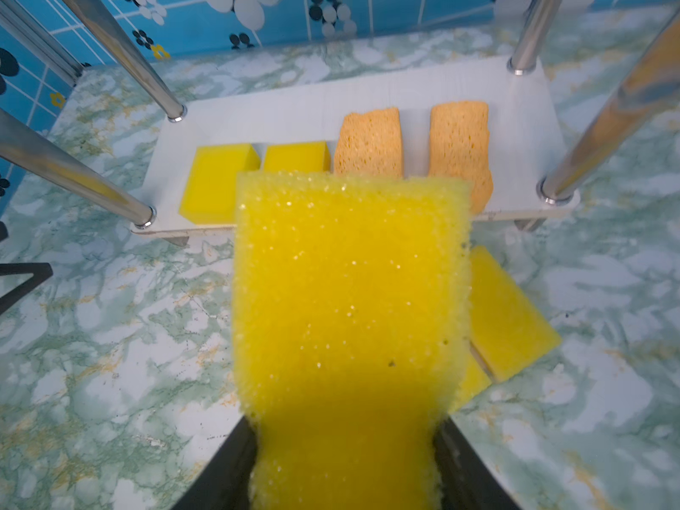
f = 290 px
Q: I'd like the distance from the camera to the shelf at pixel 286,111. Answer in m. Roughly is fine. Answer in a sentence.
A: Along the camera's viewing axis, the shelf at pixel 286,111 is 0.38 metres out.
Q: Which sits closer to the camera, the surface at 199,407 or the surface at 454,256, in this frame? Answer in a sentence.
A: Comparing the surface at 199,407 with the surface at 454,256, the nearer to the camera is the surface at 454,256.
Q: Tell me the distance between the camera and the surface at 497,167. Answer in m. Roughly is fine. Answer in a sentence.
A: The surface at 497,167 is at a depth of 0.29 metres.
Q: Please tell me the depth of the surface at 668,243 as seen from the camera. Answer in m. Roughly is fine. Answer in a sentence.
A: From the viewpoint of this photo, the surface at 668,243 is 0.30 metres away.
Q: What distance is the surface at 145,95 from the camera at (m)? Roughly is fine. Answer in a sentence.
A: From the look of it, the surface at 145,95 is 0.55 metres from the camera.
